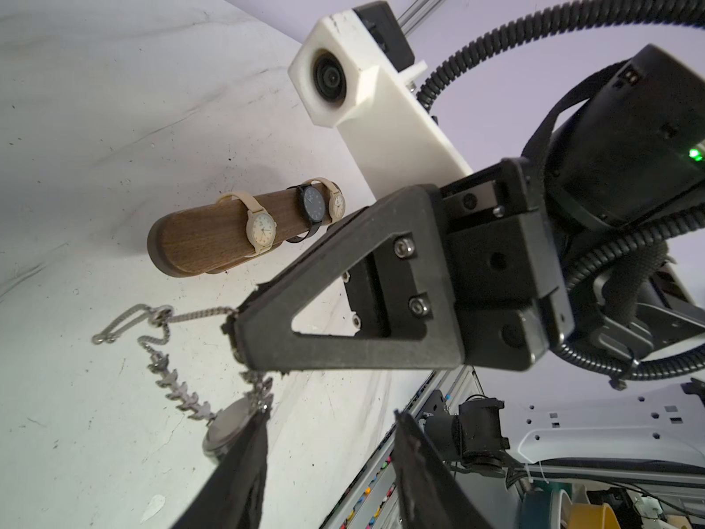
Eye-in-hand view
- Say the depth of point (75, 396). Measure in millimeters. Roughly is fine.
- 208 millimetres
- depth of point (196, 261)
Measure in millimeters. Roughly is fine.
- 228 millimetres
- how far away is point (57, 326) from the camera in this shot
Measure in millimeters. Roughly is fine.
- 212 millimetres
- Give the depth of point (172, 202) relative to the camera. Measure in millimeters. Roughly is fine.
- 309 millimetres
- Which lies at a shorter distance from the camera: point (371, 81) or point (588, 465)?
- point (371, 81)
- Could you tell me how far apart point (196, 261) and point (172, 202) really are (millimeters)? Roughly is fine.
- 123 millimetres
